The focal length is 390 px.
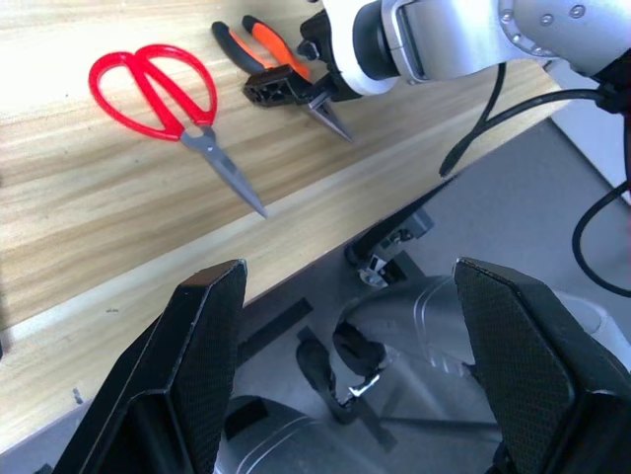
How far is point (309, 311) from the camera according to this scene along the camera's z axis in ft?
3.491

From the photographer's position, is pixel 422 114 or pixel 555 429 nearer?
pixel 555 429

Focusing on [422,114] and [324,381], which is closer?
[422,114]

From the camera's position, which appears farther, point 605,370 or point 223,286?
point 223,286

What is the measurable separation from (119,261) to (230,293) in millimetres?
186

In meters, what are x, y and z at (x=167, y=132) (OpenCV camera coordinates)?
(-0.109, -0.078, 0.283)

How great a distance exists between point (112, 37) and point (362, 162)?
23.1 cm

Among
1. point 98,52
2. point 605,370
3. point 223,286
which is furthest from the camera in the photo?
point 98,52

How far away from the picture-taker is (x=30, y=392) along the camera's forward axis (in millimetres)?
204

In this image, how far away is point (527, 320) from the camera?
0.071m

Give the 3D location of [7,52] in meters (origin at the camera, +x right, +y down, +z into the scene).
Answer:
(-0.220, -0.133, 0.273)

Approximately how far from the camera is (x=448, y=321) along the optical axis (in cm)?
41.0

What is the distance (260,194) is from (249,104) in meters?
0.088

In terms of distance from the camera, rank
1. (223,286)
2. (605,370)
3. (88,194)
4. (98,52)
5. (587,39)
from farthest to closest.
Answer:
(98,52), (88,194), (587,39), (223,286), (605,370)

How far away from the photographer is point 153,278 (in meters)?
0.249

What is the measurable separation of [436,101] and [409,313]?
0.245m

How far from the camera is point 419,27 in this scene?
0.225 meters

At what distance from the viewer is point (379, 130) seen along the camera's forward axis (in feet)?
1.234

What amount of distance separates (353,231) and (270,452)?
0.571 feet

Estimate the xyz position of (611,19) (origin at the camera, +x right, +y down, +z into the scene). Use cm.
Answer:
(14.0, -10.5, 18.3)

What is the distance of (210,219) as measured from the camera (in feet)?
0.918

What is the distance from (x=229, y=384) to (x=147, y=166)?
231 millimetres

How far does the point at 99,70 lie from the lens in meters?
0.283
